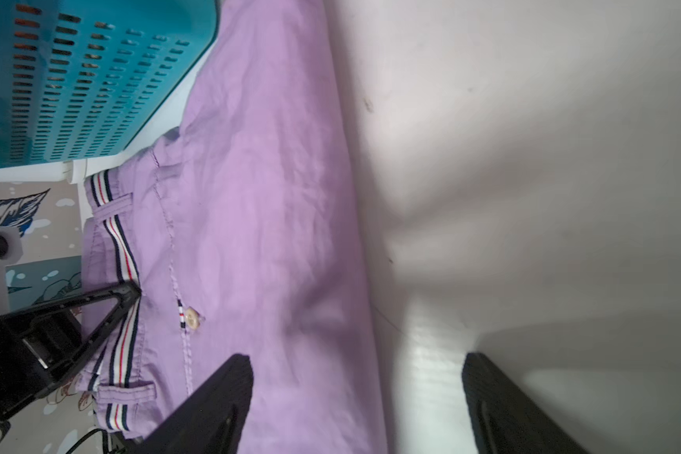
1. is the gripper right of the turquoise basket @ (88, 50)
yes
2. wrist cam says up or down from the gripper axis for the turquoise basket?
up
